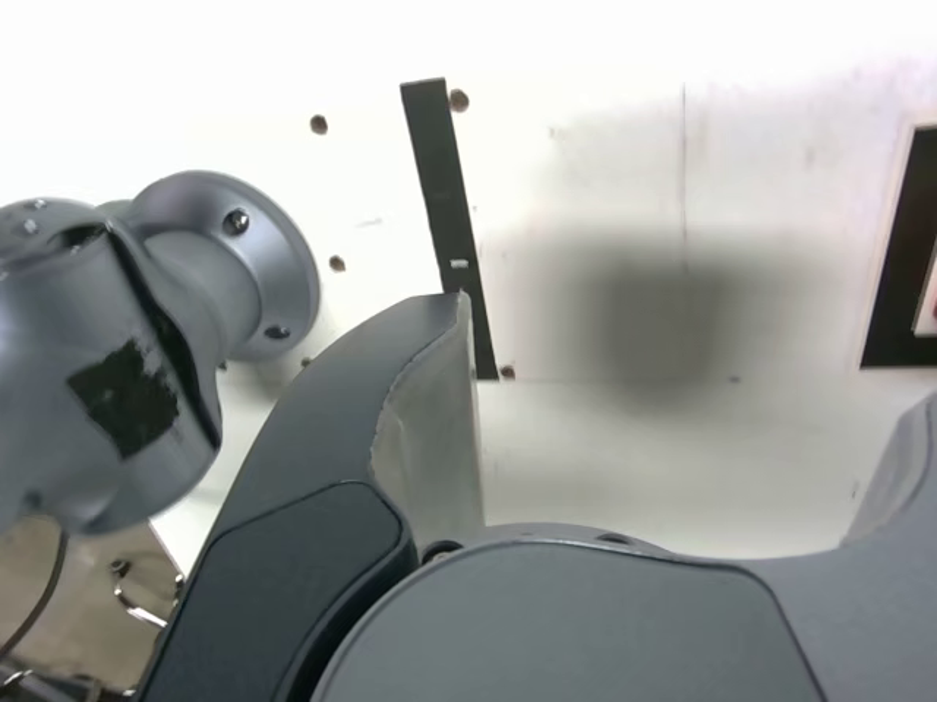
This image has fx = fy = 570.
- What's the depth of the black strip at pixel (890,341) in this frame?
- ~25.0 cm.
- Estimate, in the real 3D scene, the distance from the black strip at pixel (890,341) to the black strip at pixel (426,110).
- ~22.6 cm.
